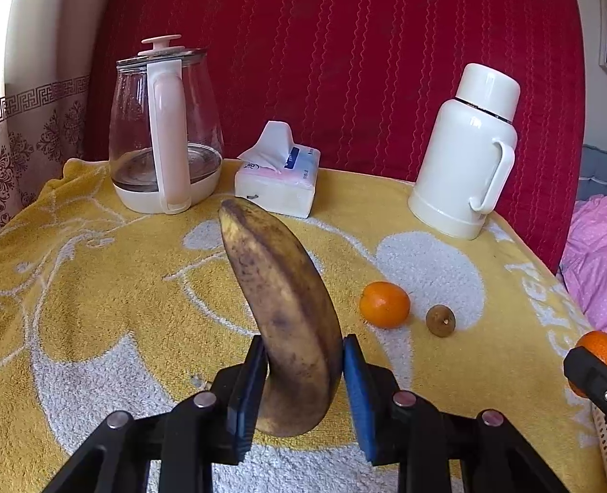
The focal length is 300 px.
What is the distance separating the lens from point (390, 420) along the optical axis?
71mm

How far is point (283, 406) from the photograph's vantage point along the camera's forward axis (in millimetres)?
112

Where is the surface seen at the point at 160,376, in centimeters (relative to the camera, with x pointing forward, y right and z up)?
(16.6, -9.5, -8.5)

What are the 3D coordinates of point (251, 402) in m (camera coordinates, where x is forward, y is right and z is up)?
(0.081, -0.016, -0.047)

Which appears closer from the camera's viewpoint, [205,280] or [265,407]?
[265,407]

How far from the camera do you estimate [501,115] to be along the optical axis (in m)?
0.29

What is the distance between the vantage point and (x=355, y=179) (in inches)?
17.93

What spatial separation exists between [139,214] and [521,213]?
106.0cm

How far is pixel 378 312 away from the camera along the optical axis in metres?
0.22

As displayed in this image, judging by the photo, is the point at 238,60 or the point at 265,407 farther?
the point at 238,60

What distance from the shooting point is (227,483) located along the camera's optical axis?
120mm

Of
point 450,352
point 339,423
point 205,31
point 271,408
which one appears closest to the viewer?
point 271,408

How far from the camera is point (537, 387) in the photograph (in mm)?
186

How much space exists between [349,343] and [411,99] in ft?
2.59

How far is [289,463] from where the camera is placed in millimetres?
136

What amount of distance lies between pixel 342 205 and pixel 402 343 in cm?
22.3

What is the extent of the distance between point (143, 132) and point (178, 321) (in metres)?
0.21

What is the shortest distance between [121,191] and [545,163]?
1.19m

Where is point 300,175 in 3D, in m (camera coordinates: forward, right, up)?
(0.338, -0.003, 0.083)

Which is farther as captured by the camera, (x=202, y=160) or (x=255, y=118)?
(x=255, y=118)

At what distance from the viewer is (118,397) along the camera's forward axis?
0.473ft

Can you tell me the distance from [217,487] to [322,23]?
34.83 inches

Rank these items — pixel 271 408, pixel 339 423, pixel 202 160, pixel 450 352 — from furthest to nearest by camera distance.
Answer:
pixel 202 160
pixel 450 352
pixel 339 423
pixel 271 408
